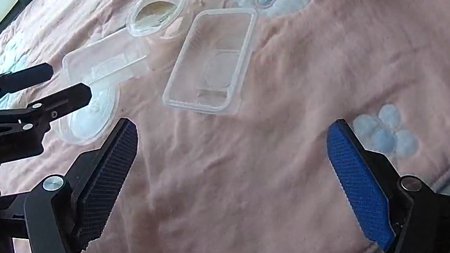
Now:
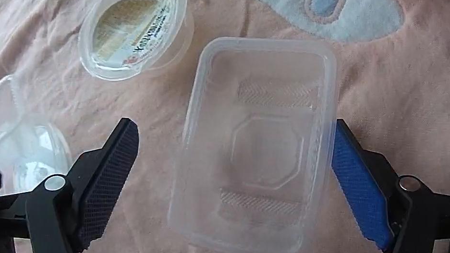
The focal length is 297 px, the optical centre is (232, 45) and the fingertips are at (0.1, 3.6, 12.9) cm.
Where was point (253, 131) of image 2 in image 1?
[218, 62]
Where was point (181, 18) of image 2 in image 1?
[184, 6]
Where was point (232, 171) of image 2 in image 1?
[205, 83]
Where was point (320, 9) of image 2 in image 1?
[263, 1]
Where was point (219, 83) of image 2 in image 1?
[203, 41]
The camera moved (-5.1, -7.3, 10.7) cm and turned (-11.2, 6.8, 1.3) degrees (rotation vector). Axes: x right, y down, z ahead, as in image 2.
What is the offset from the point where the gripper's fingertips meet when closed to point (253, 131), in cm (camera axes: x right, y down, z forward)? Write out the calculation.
Match in image 1: (218, 62)
Lens distortion: small
With the camera's turn undone = (218, 62) rotated by (11.2, -6.8, -1.3) degrees = (182, 4)
Shift in y = 4 - 131 = -127 px
Pixels from centre = 4 - 45 = -41 px
Depth = (focal length × move down - pixels from centre × move ahead) / shift = (297 × (-7.3) - (-41) × 10.7) / (-127) = (-2168.1 - (-438.7)) / (-127) = -1729.4 / (-127) = 13.6 cm
Right of the camera ≈ 1.0 cm
Down from the camera ≈ 4.1 cm
From the fingertips = (right, down, depth) - fingertips = (1.0, 4.1, 13.6) - (0.1, 3.6, 12.9) = (0.9, 0.5, 0.7) cm
Between the fingers? maybe
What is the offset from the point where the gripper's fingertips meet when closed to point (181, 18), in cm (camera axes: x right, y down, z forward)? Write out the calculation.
Match in image 1: (184, 6)
Lens distortion: small
With the camera's turn undone = (184, 6) rotated by (11.2, -6.8, -1.3) degrees = (142, -56)
Shift in y = -56 - 18 = -74 px
Pixels from centre = -56 - 45 = -101 px
Depth = (focal length × move down - pixels from centre × move ahead) / shift = (297 × (-7.3) - (-101) × 10.7) / (-74) = (-2168.1 - (-1080.7)) / (-74) = -1087.4 / (-74) = 14.7 cm
Right of the camera = (x - centre x) × depth / focal length = (181 - 232) × 14.7 / 297 = -2.5 cm
Down from the camera = (y - centre y) × depth / focal length = (18 - 45) × 14.7 / 297 = -1.3 cm
From the fingertips = (right, down, depth) - fingertips = (-2.5, -1.3, 14.7) - (0.1, 3.6, 12.9) = (-2.6, -4.9, 1.8) cm
Between the fingers? no
